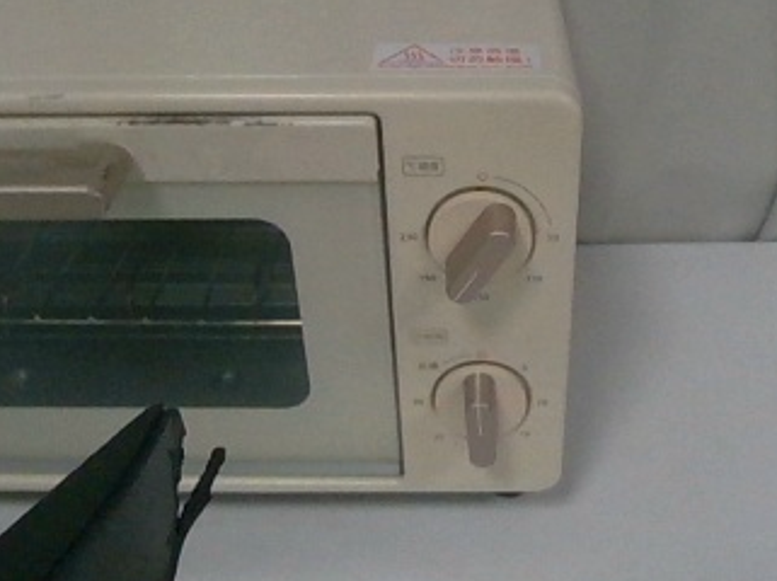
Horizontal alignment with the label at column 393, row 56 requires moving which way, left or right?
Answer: To grasp the label at column 393, row 56, the jaws have to slide left.
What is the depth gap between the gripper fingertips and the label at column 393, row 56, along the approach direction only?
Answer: Moving straight along its axis, the tool tip reaches the level of the label at column 393, row 56 after 22.4 cm.
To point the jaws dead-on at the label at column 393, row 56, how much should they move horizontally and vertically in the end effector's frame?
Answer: Aligning the claw with the label at column 393, row 56 in the gripper's frame takes 3.0 cm left and 5.1 cm down.
